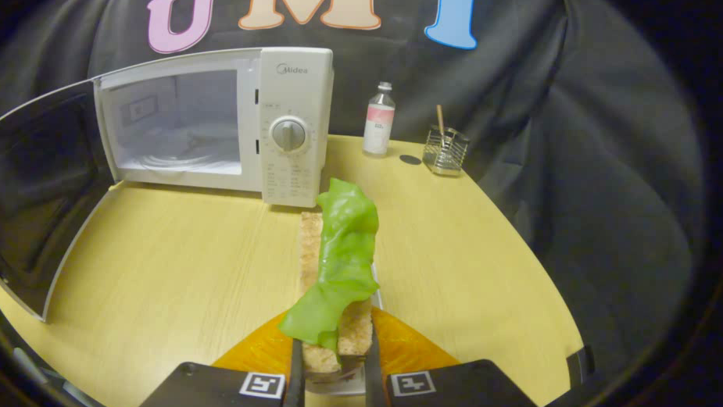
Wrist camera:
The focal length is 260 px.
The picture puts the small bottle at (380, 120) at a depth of 53.5 centimetres.
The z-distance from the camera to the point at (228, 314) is 20.4 centimetres.
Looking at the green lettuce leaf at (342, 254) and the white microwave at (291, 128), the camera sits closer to the green lettuce leaf.
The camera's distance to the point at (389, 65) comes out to 55.8 centimetres.
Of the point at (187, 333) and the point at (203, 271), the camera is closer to the point at (187, 333).
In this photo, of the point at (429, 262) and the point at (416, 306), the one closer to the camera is the point at (416, 306).
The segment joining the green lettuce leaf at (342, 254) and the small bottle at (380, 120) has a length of 48.6 centimetres.
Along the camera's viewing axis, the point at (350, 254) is 11.6 centimetres out.
